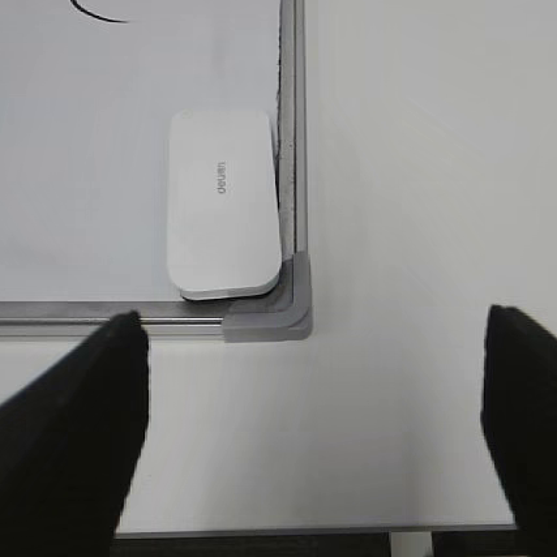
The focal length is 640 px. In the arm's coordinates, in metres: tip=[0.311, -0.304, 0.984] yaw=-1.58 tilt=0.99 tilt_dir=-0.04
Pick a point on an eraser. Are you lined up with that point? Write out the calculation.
Eraser: at (222, 202)
Going straight down, the gripper lands at: (287, 516)
Gap right in the image ≈ -0.039 m
Gap up in the image ≈ 0.169 m
Image right, in the arm's axes = (cos(yaw), sin(yaw)) = (cos(-1.58), sin(-1.58)) = (-0.009, -1.000)
Image up, in the arm's axes = (-sin(yaw), cos(yaw)) = (1.000, -0.009)
Move = gap right × image right + gap up × image up = -0.039 × (-0.009, -1.000) + 0.169 × (1.000, -0.009) = (0.169, 0.037) m
Goal = tip + move = (0.311, -0.304) + (0.169, 0.037) = (0.480, -0.267) m
Distance to move = √(0.169² + 0.037²) = 0.173 m
Lined up (within 0.02 m)? 0.173 ≥ 0.02, so no
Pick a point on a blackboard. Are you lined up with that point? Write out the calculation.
Blackboard: at (292, 60)
Going straight down, the gripper lands at: (287, 516)
Gap right in the image ≈ 0.003 m
Gap up in the image ≈ 0.301 m
Image right, in the arm's axes = (cos(yaw), sin(yaw)) = (cos(-1.58), sin(-1.58)) = (-0.009, -1.000)
Image up, in the arm's axes = (-sin(yaw), cos(yaw)) = (1.000, -0.009)
Move = gap right × image right + gap up × image up = 0.003 × (-0.009, -1.000) + 0.301 × (1.000, -0.009) = (0.301, -0.006) m
Goal = tip + move = (0.311, -0.304) + (0.301, -0.006) = (0.612, -0.310) m
Distance to move = √(0.301² + (-0.006)²) = 0.301 m
Lined up (within 0.02 m)? 0.301 ≥ 0.02, so no
